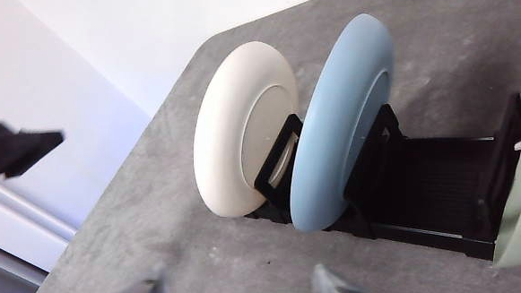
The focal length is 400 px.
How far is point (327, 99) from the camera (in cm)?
28.1
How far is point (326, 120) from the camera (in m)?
0.284
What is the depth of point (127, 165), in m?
0.901
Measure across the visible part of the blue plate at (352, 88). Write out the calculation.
Actual size ≈ 17.7 cm
Edge pixels: (299, 228), (379, 22)
Size in the image = √((379 − 299)² + (228 − 22)²) = 221 px
